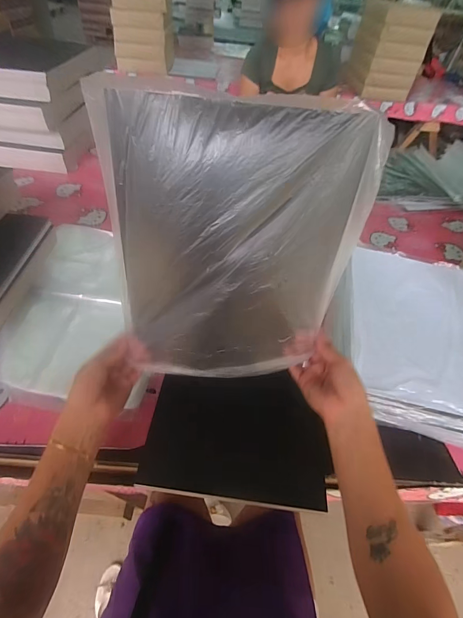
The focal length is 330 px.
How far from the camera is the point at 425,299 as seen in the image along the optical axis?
2.209ft

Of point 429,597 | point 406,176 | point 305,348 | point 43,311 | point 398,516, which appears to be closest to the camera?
point 429,597

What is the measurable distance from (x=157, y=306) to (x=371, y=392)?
0.36 m

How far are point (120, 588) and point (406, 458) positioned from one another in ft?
1.62

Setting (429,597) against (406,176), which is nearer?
(429,597)

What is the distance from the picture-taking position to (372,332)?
598 mm

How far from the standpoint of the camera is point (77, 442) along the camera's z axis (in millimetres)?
378

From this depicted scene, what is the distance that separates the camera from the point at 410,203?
1.07 m

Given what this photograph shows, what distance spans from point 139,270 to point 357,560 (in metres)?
0.41

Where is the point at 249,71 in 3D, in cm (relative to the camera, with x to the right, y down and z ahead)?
(7.5, -99.7, 147.2)

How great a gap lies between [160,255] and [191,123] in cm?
13.2

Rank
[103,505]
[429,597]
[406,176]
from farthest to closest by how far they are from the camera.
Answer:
1. [406,176]
2. [103,505]
3. [429,597]

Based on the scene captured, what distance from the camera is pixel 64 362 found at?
1.818 ft

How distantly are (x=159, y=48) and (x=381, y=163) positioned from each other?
2.19 metres

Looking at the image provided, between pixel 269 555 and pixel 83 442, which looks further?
pixel 269 555

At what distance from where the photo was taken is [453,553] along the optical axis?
46.58 inches

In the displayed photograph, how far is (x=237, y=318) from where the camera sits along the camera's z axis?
404mm

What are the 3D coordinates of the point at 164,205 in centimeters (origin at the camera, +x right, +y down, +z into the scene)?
(-6.9, -10.4, 34.4)

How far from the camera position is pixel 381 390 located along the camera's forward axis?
20.55 inches

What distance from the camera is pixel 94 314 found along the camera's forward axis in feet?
2.08

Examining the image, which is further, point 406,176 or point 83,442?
point 406,176

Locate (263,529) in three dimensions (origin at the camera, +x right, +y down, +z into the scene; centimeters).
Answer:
(5.6, 38.9, 56.5)

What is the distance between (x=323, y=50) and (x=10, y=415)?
165.8cm
